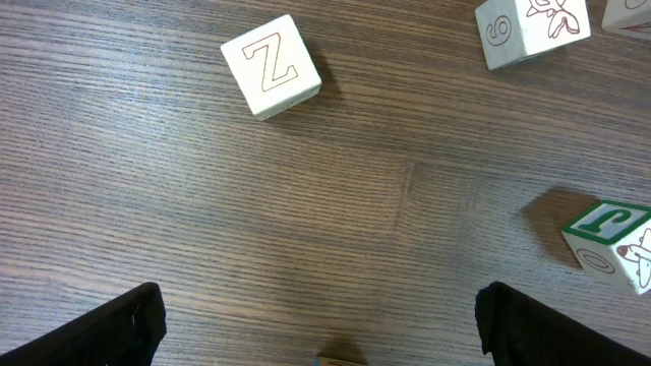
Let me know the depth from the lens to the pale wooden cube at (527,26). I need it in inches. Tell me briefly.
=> Its depth is about 5.4 inches.
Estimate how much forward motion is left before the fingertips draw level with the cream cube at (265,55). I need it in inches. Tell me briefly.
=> Close to 2.7 inches.
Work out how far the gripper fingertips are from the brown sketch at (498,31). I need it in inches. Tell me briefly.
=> The brown sketch at (498,31) is 5.5 inches away.
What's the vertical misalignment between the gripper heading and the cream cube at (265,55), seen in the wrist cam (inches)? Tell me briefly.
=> 2.4 inches up.
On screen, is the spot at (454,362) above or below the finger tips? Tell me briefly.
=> The spot at (454,362) appears below the finger tips in the 2D image.
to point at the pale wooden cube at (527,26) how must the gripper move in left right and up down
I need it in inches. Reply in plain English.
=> 3.3 inches to the right and 2.8 inches up to line up with the pale wooden cube at (527,26).
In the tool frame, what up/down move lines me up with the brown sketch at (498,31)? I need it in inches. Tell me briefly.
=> You'd move 2.7 inches up.
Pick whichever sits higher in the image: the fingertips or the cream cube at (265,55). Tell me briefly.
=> The cream cube at (265,55) is higher in the image.
